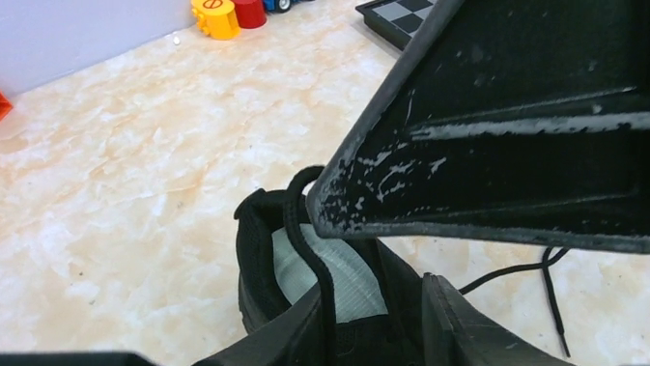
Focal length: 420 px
- the shoe z distance from camera: 22.4 centimetres.
- the checkerboard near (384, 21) forward distance from tips along the tool axis: 43.3 centimetres.
